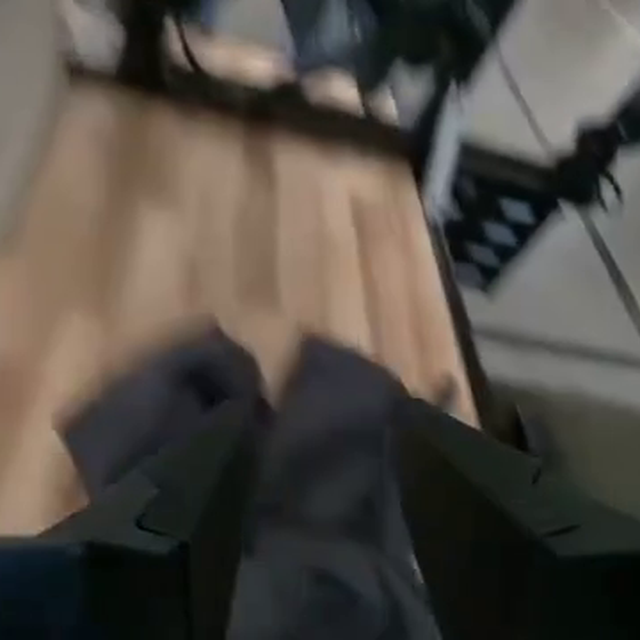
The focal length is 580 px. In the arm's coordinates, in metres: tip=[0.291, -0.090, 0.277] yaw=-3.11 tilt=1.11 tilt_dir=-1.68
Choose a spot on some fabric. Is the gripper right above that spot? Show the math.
Fabric: pixel (329, 585)
Where the gripper would land: below the picture
Error right in the picture: about 0.092 m
Error up in the picture: about 0.058 m
Picture right, in the arm's axes = (cos(yaw), sin(yaw)) = (cos(-3.11), sin(-3.11)) = (-1.000, -0.032)
Picture up, in the arm's axes = (-sin(yaw), cos(yaw)) = (0.032, -1.000)
Move = error right * picture right + error up * picture up = 0.092 * (-1.000, -0.032) + 0.058 * (0.032, -1.000) = (-0.090, -0.061) m
Goal = tip + move = (0.291, -0.090) + (-0.090, -0.061) = (0.201, -0.151) m
Distance to move = sqrt((-0.090)^2 + (-0.061)^2) = 0.109 m
Lined up (within 0.02 m)? 0.109 >= 0.02, so no
